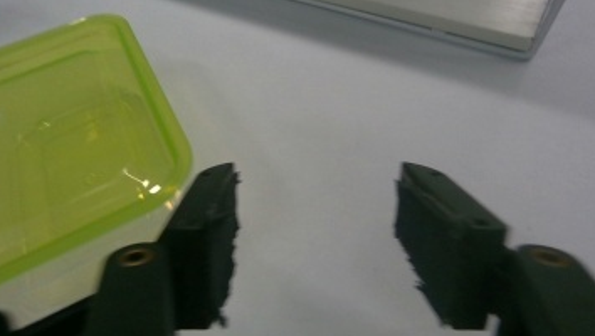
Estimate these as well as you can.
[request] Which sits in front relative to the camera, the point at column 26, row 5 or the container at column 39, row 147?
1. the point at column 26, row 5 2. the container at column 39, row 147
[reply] 2
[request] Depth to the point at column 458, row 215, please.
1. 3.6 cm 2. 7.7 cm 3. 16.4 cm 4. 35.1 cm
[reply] 2
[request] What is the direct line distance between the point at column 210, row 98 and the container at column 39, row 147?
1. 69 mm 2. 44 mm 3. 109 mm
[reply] 3
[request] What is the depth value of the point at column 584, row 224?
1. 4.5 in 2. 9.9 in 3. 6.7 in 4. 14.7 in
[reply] 3
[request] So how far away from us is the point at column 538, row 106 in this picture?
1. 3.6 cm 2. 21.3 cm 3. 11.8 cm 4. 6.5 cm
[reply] 2
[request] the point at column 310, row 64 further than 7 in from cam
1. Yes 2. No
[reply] 1
